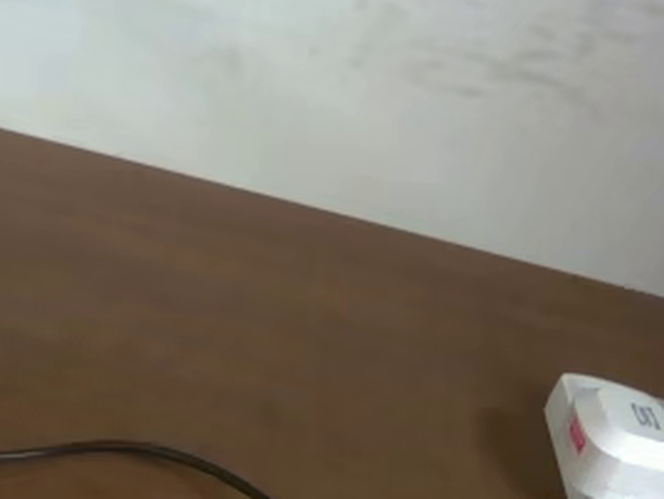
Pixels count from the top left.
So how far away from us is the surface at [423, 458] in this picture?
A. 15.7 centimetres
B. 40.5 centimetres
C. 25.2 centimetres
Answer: B.
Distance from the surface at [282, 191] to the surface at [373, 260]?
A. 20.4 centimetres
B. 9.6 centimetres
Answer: B.
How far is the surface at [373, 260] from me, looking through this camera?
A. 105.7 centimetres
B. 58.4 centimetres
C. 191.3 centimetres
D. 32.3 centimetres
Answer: B.
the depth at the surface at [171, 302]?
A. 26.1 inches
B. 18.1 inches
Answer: B.
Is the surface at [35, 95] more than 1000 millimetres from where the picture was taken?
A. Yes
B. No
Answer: B.
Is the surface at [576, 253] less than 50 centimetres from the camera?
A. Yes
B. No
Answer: B.
